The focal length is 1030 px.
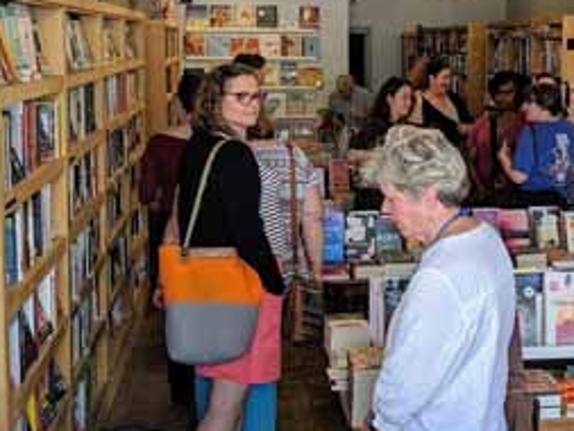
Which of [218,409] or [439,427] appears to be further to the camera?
[218,409]

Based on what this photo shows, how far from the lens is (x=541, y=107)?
258 inches

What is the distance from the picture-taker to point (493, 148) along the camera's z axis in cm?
775

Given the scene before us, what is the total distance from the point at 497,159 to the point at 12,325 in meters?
4.97

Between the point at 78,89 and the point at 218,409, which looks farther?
the point at 78,89

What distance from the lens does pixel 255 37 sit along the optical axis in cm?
1231

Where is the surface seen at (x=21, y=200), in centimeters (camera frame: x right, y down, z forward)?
(-86, -6, 354)

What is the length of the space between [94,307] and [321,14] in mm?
7573

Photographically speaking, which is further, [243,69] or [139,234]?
[139,234]

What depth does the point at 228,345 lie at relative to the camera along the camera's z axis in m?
3.91

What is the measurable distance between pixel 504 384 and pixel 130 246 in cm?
463

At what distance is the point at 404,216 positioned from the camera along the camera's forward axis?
2649mm

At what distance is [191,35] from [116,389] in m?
7.17

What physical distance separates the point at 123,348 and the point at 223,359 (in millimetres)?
2587

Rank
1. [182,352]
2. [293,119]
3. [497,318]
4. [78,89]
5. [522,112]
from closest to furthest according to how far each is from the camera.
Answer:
1. [497,318]
2. [182,352]
3. [78,89]
4. [522,112]
5. [293,119]

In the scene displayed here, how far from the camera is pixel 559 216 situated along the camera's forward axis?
4.64m

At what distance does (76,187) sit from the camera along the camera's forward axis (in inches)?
191

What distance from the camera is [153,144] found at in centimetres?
571

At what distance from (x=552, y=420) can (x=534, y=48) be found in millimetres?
9187

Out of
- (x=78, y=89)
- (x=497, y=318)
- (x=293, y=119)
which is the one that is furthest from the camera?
(x=293, y=119)

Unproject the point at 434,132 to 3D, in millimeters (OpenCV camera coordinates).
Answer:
(398, -223, 2754)

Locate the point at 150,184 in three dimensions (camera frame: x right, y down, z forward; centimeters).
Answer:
(-72, -17, 572)

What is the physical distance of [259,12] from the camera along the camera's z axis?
12298mm
